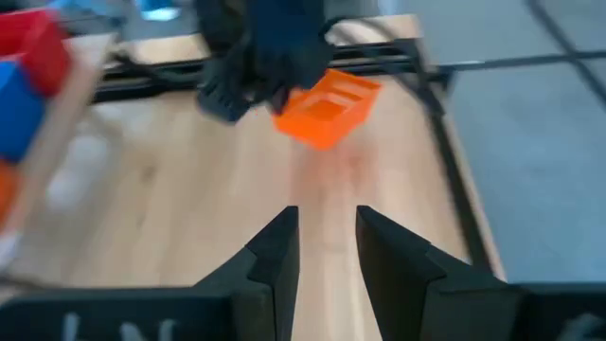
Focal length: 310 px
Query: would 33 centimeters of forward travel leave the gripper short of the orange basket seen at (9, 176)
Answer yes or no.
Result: no
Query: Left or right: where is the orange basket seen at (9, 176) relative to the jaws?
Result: left
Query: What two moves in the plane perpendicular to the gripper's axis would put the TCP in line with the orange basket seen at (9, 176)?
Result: 34.6 centimeters left and 7.4 centimeters down
